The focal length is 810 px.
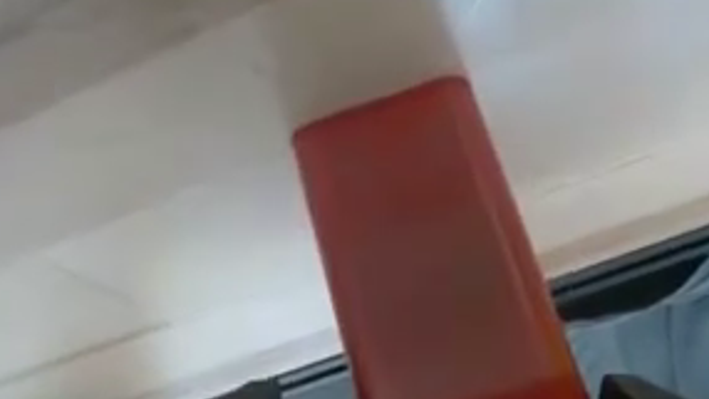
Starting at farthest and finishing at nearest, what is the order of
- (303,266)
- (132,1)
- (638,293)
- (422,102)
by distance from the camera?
(638,293) → (303,266) → (422,102) → (132,1)

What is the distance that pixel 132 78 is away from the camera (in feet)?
0.326

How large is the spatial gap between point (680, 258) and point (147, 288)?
142 mm

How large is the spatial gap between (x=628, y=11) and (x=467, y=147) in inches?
1.17

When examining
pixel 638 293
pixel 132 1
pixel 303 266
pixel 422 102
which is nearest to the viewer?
pixel 132 1

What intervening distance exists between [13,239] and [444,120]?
0.223ft

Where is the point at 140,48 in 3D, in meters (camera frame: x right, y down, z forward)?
(-0.025, -0.017, 0.095)

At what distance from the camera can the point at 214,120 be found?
0.362 ft

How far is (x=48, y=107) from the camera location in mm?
100

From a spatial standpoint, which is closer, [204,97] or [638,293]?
[204,97]

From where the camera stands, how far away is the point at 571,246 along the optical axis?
0.606 ft

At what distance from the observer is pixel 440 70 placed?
11.3cm

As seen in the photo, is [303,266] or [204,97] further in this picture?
[303,266]

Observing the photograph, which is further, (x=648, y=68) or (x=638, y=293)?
(x=638, y=293)

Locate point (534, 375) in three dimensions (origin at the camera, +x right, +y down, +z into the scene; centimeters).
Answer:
(2.1, 2.1, 9.3)

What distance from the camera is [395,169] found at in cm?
10.9

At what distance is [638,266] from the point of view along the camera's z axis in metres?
0.209

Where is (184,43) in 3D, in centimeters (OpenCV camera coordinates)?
(-2.0, -1.8, 9.7)

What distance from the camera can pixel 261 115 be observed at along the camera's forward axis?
11.2 cm

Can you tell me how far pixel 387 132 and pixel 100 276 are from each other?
0.201 ft

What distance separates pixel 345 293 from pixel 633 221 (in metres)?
0.102

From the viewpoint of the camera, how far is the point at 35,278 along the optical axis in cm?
13.5

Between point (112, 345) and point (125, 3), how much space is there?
0.326 ft
